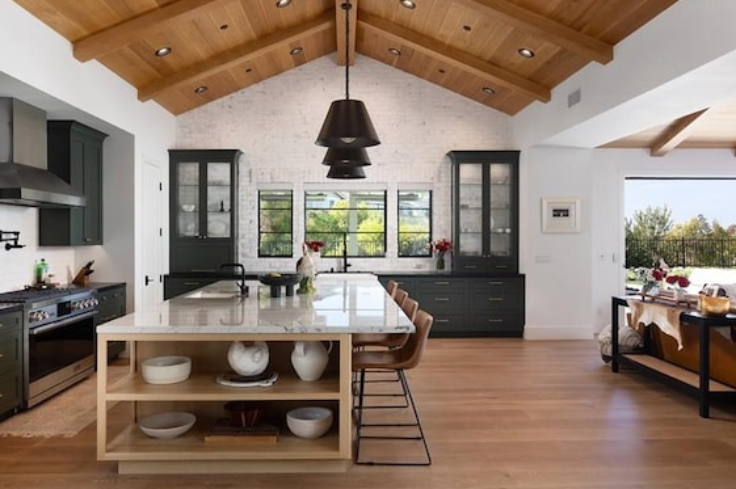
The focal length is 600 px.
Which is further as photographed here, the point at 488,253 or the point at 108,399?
the point at 488,253

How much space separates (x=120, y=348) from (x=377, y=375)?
9.45 feet

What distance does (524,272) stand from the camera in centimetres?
819

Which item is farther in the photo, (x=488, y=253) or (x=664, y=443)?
(x=488, y=253)

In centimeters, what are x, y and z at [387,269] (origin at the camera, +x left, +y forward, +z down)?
(-28, 862, 35)

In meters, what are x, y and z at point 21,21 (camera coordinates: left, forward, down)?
(2.52, 4.27, -1.62)

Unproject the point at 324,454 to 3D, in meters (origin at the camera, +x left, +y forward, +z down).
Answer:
(0.24, 3.29, 1.14)

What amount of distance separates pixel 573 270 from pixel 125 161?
19.0 feet

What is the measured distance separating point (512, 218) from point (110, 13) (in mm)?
5563

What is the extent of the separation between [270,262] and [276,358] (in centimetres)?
487

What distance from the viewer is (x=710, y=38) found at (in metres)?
4.04

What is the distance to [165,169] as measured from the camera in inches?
312

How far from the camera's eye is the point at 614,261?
8.65m

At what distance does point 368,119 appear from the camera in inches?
164

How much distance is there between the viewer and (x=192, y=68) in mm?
6874

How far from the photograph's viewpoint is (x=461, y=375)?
590 centimetres

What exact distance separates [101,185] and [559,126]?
5.14 m

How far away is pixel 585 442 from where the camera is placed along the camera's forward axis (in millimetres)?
4002

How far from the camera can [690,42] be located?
4271 millimetres

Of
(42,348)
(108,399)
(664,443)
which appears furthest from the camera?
(42,348)

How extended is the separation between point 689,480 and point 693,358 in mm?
2261

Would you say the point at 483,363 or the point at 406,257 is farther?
the point at 406,257

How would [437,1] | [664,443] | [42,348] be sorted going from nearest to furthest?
[664,443]
[42,348]
[437,1]
